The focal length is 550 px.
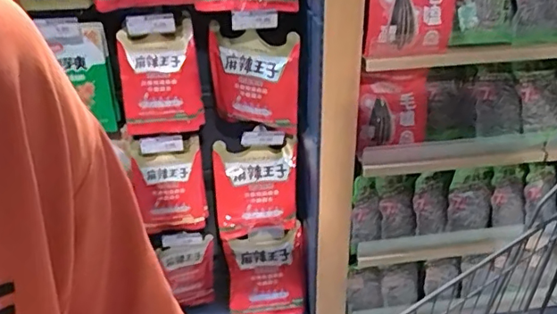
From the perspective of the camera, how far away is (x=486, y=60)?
4.350 ft

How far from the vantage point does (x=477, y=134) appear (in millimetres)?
1350

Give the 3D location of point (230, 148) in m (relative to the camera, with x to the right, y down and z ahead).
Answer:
(-0.127, -0.023, 1.454)

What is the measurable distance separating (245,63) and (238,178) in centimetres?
31.9

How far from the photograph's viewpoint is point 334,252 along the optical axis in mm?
1514

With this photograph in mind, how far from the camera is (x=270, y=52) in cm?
130.8

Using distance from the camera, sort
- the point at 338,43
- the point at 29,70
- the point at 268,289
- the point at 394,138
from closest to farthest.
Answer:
the point at 29,70 → the point at 338,43 → the point at 394,138 → the point at 268,289

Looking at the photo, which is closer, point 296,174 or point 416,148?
point 416,148

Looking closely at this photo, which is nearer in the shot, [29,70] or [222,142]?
[29,70]

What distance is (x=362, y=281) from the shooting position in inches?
60.70

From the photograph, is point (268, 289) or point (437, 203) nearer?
point (437, 203)

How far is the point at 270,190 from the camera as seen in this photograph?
4.978ft

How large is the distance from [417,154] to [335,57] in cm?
35.3

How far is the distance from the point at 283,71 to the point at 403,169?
1.281 feet

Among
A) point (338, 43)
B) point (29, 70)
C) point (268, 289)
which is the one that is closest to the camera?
point (29, 70)

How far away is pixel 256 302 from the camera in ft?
5.488

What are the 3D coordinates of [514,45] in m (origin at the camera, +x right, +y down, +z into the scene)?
(0.561, -0.264, 1.297)

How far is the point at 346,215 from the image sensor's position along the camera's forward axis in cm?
143.8

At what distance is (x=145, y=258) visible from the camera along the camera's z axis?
0.305 metres

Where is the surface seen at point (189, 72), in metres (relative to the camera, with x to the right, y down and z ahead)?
(-0.220, -0.209, 1.352)

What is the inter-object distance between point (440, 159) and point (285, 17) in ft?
1.721

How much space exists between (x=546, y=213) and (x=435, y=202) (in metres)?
0.536

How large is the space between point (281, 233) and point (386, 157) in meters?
0.414
